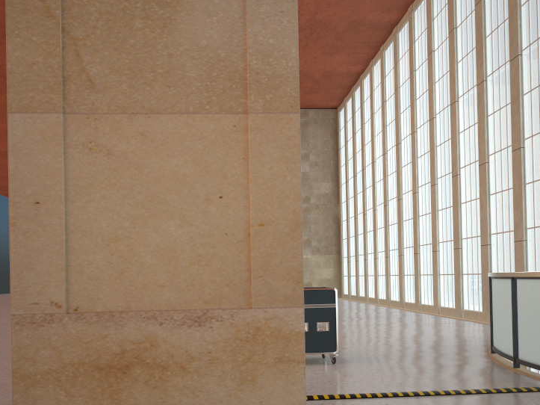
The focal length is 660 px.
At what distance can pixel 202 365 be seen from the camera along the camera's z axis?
22.3 ft

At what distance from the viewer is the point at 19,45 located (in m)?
7.02

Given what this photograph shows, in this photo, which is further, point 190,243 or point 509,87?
point 509,87

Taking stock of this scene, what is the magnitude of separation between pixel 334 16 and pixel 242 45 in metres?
35.4

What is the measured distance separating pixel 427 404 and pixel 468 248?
901 inches

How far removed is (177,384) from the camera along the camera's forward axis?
6748 mm

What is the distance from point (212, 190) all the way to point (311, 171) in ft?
182

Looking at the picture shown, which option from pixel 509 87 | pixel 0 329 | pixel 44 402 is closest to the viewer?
pixel 44 402

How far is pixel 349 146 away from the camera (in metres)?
58.1

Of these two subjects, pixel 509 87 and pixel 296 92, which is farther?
pixel 509 87

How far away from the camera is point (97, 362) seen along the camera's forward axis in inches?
264

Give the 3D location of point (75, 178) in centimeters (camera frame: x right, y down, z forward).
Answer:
(-201, -24, 694)

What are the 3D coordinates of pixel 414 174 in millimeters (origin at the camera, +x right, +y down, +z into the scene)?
(8368, -1596, 38442)

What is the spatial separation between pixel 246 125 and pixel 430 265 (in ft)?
99.6

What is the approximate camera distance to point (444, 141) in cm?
3404

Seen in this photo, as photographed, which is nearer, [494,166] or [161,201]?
[161,201]

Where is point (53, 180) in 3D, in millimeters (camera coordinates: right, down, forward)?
(-2231, -222, 6886)

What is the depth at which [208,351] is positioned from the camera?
681 cm

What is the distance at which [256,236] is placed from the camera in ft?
22.9

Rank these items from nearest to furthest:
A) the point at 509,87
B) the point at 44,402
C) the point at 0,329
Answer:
the point at 44,402 → the point at 0,329 → the point at 509,87

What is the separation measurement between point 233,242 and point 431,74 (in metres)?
30.9

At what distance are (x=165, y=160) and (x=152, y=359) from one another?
208 cm

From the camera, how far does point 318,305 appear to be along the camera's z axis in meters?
13.1
